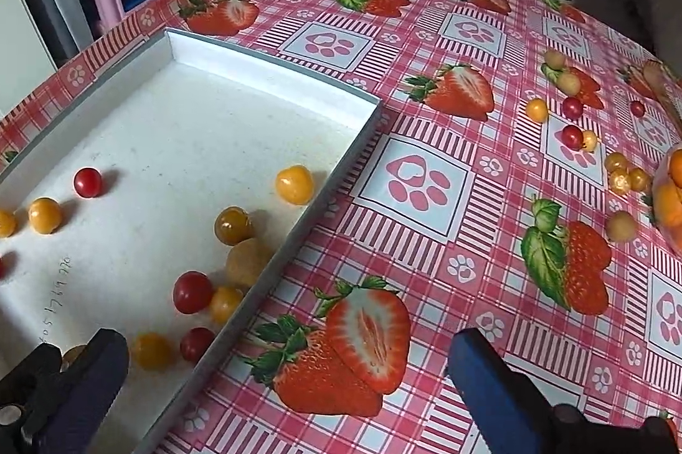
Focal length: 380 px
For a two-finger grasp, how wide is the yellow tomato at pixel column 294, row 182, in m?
Probably around 0.023 metres.
